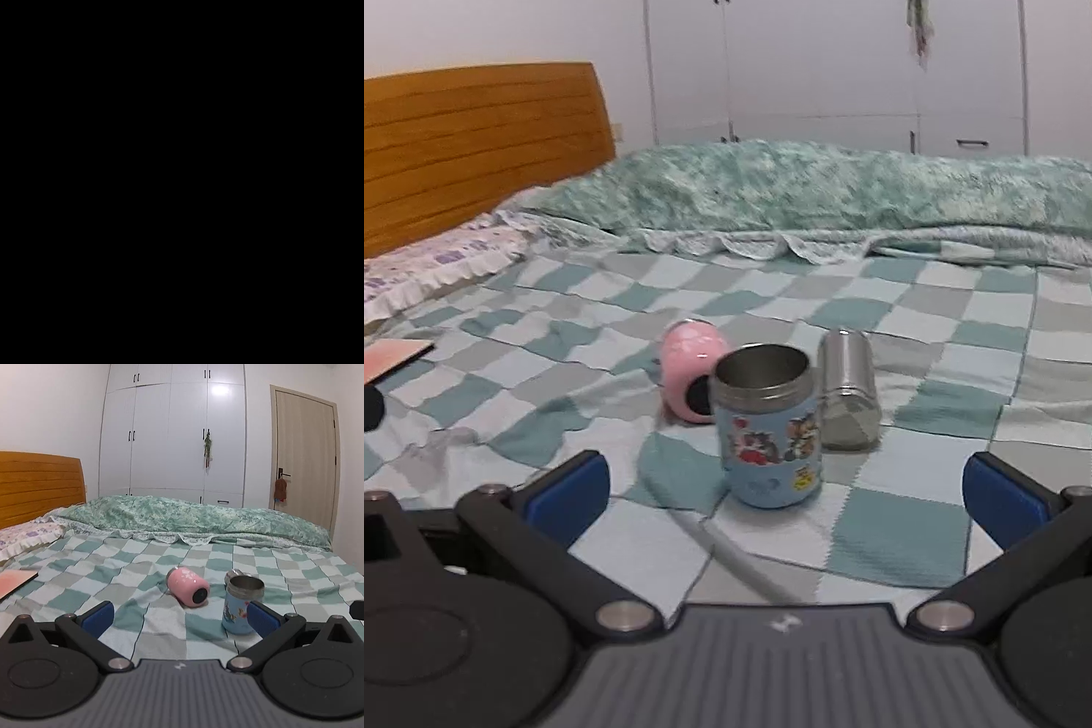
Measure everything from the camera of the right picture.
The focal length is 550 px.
What's the actual width across the light blue cartoon-print cup at pixel (771, 427) (cm)? Round it.
That'd be about 7 cm.

Who is nearer to the camera, the light blue cartoon-print cup at pixel (771, 427) or the plain steel cup at pixel (848, 400)?
Going with the light blue cartoon-print cup.

